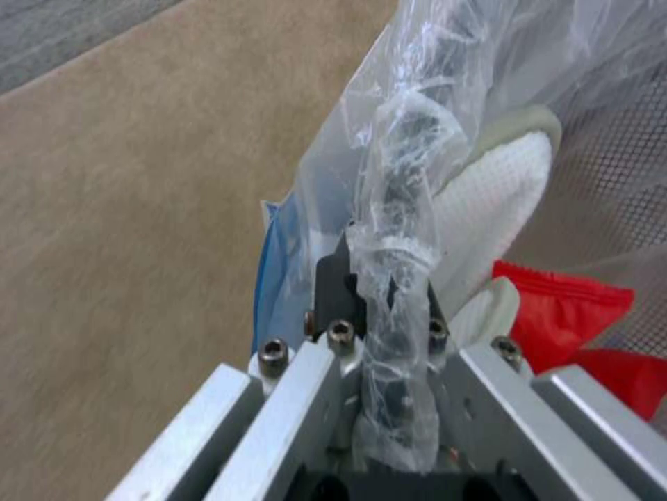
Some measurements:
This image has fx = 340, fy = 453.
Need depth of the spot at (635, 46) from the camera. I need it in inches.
6.0
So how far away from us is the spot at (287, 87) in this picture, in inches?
24.1
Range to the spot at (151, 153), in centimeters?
47.0
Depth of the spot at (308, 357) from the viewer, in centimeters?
8.7
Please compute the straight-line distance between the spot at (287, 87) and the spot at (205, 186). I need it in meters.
0.226
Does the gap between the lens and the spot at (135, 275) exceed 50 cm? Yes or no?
no
